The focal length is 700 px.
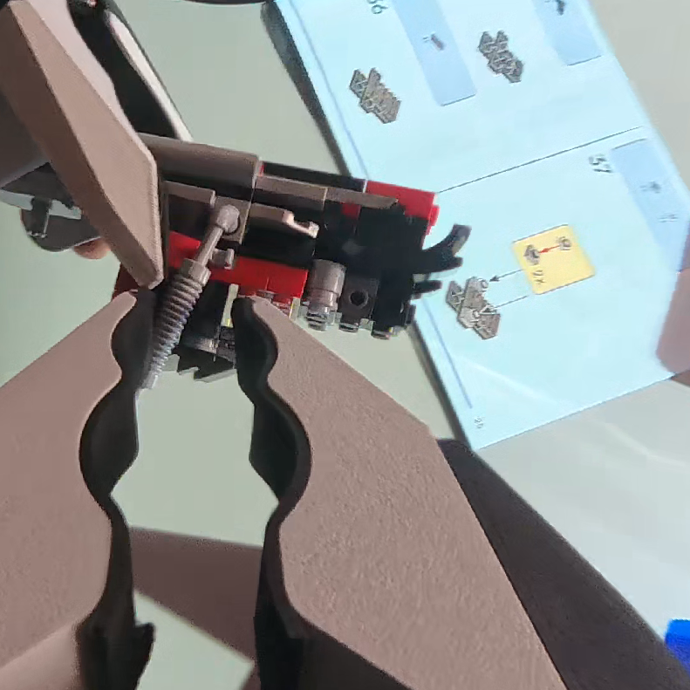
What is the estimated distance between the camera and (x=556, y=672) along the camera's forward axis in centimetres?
7.2

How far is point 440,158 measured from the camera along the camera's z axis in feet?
0.964

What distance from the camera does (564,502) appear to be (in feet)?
0.888

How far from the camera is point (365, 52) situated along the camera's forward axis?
29.7cm
